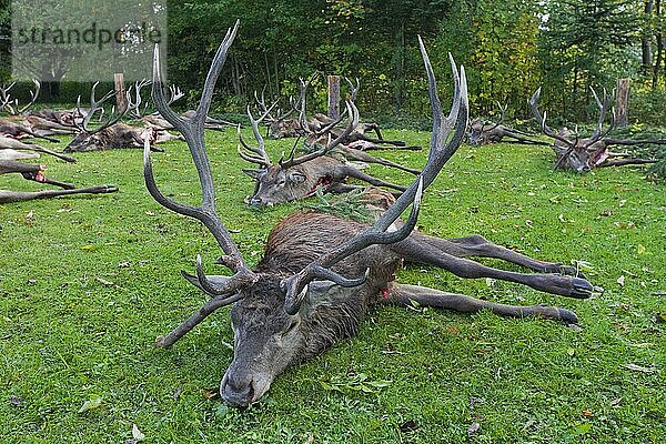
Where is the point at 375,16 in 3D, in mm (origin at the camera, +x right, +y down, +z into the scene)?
(1227, -5914, 18547)

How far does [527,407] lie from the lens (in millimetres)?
2807

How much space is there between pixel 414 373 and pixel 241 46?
18.9 meters

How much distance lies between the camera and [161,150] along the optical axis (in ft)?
39.7

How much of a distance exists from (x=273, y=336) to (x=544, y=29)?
53.4 feet

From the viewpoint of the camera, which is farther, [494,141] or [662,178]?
[494,141]

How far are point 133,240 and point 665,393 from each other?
421cm

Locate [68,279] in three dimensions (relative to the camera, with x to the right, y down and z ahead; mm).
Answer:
(-1850, 399, 4512)

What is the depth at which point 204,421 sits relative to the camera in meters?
2.71

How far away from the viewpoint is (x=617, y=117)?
13570 mm

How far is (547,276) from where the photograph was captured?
4004 millimetres

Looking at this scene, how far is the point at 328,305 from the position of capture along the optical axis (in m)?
3.28

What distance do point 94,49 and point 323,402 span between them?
2463cm

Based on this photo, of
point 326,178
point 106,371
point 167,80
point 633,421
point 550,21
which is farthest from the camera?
point 167,80

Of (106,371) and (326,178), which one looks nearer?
(106,371)

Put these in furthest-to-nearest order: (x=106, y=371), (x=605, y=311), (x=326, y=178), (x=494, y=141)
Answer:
(x=494, y=141) → (x=326, y=178) → (x=605, y=311) → (x=106, y=371)

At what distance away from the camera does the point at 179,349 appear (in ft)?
11.1

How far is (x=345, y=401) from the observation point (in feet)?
9.40

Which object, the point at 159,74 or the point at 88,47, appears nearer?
the point at 159,74

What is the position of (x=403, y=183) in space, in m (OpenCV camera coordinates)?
(0.89, -0.49, 8.19)

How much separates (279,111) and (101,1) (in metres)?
13.2

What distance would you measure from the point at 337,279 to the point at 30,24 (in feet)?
80.6

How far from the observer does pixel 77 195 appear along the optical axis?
7.41 meters
